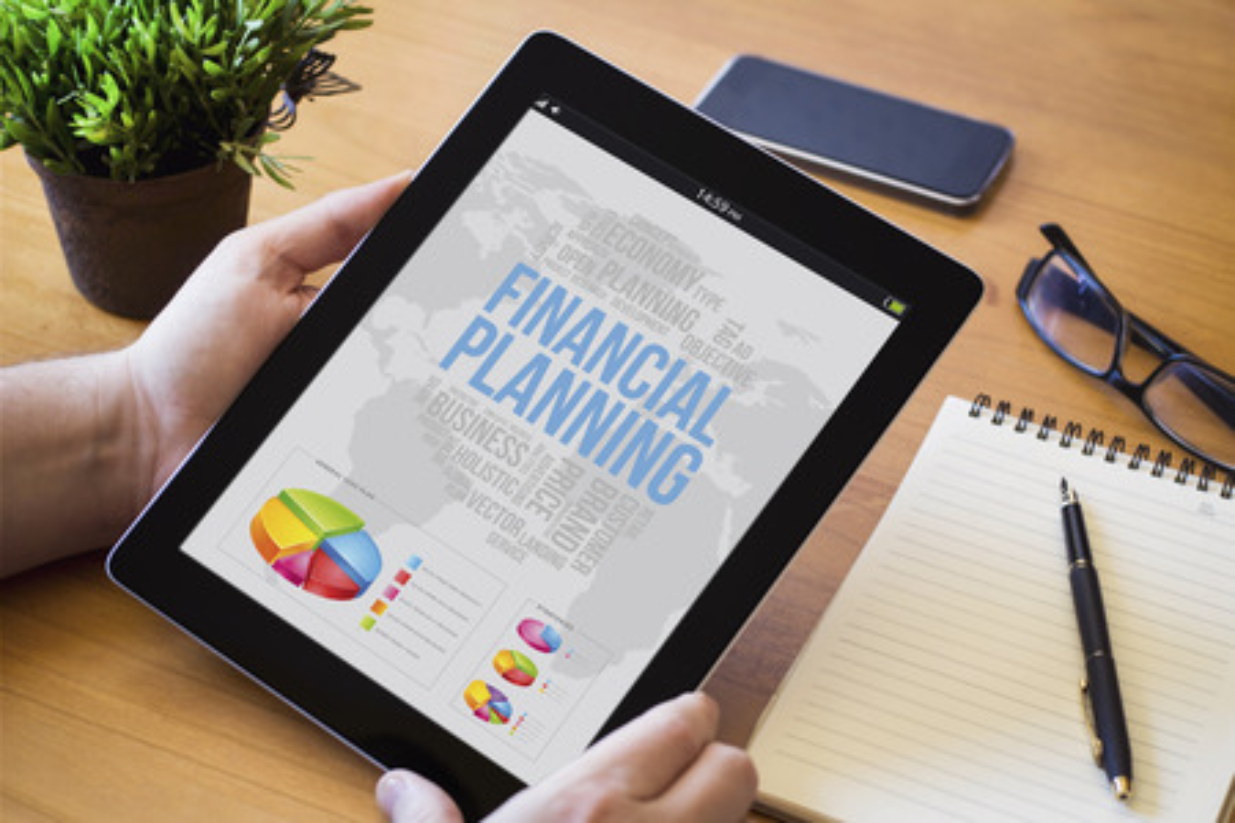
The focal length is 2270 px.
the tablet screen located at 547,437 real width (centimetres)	14.0
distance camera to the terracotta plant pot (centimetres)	82.2
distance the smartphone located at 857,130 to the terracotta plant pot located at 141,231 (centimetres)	31.5
